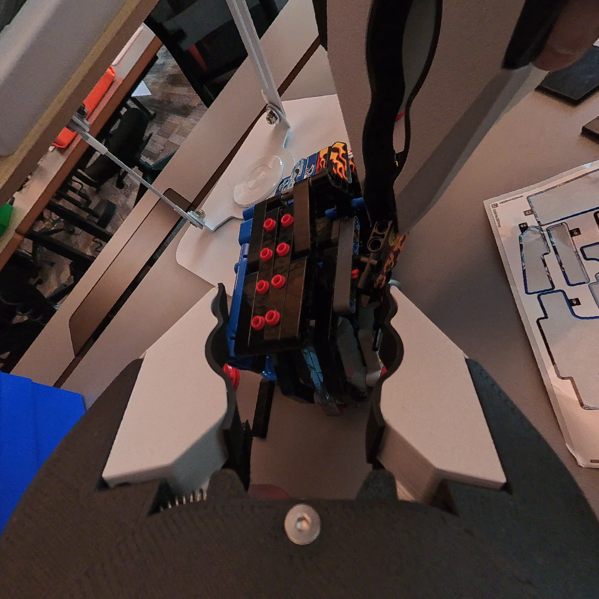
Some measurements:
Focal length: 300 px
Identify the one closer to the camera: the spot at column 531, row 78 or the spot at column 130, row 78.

The spot at column 531, row 78 is closest.

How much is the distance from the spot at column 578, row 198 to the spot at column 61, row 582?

Straight line: 0.233 meters.

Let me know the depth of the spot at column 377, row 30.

Roughly 0.095 meters.

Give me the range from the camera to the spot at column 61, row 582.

I'd say 0.044 meters.

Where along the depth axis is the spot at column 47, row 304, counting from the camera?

It's about 1.598 meters away.

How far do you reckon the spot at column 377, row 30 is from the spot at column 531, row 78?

approx 0.049 meters

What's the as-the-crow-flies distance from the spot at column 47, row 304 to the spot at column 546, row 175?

They're about 2.057 meters apart.

